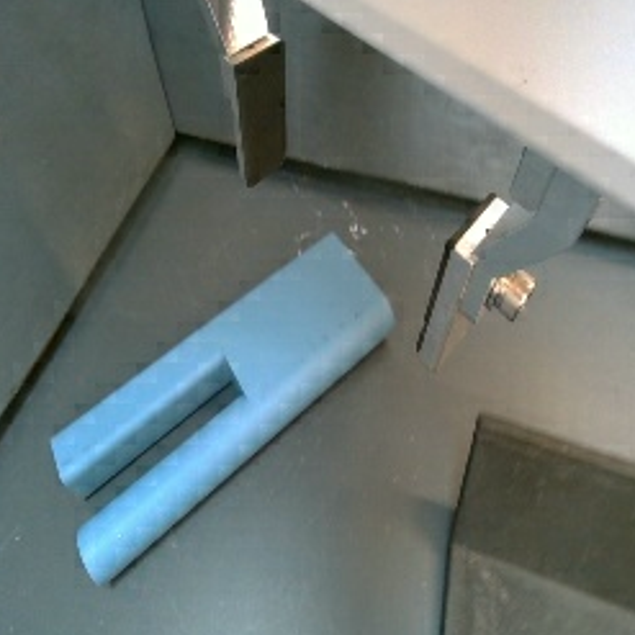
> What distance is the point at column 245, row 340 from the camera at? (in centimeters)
18.6 cm
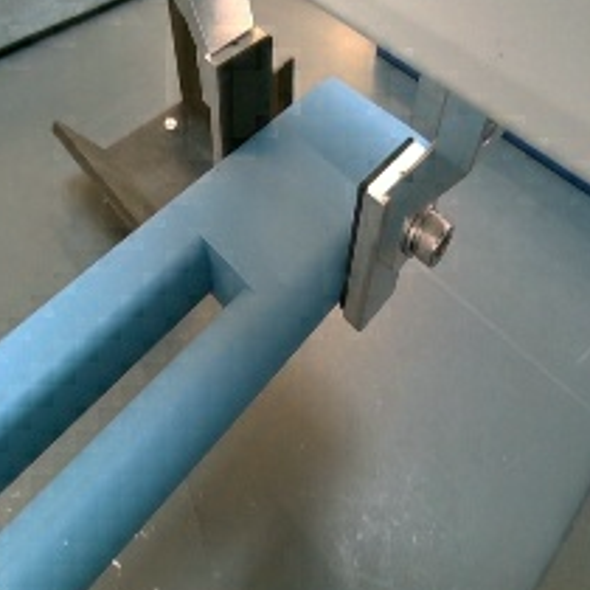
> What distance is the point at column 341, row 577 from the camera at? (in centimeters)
18.5 cm
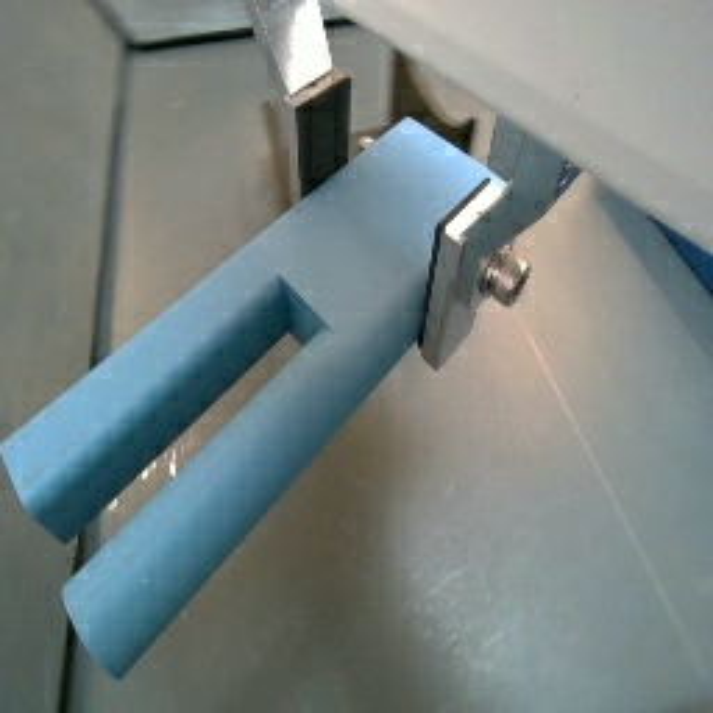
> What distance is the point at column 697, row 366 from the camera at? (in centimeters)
25.2 cm
